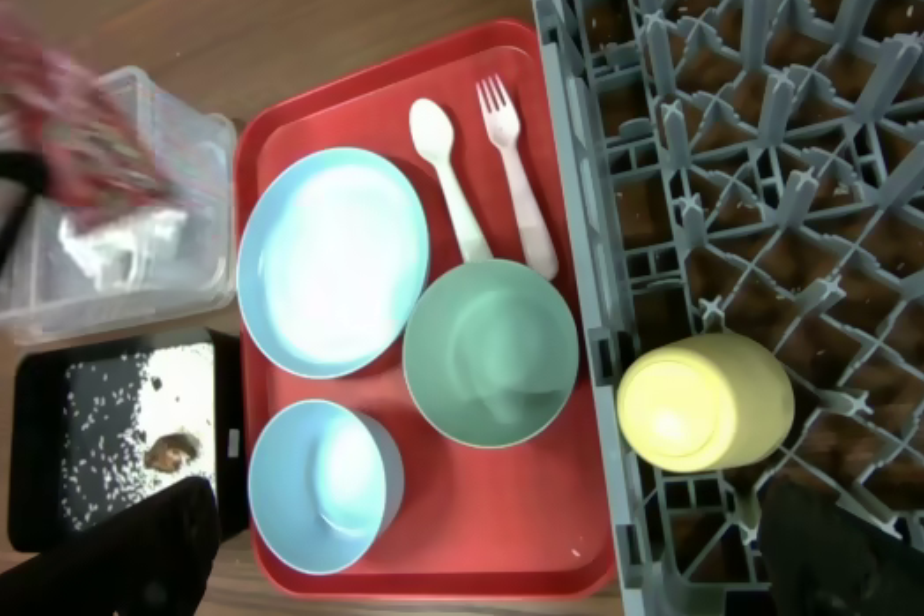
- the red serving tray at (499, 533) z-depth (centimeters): 39.2
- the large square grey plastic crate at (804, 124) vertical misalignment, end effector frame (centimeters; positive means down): -2.3
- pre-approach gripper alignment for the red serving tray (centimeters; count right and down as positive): +0.7, +24.0
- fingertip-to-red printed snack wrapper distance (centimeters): 29.4
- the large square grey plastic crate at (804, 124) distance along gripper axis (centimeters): 28.8
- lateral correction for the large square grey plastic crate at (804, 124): right
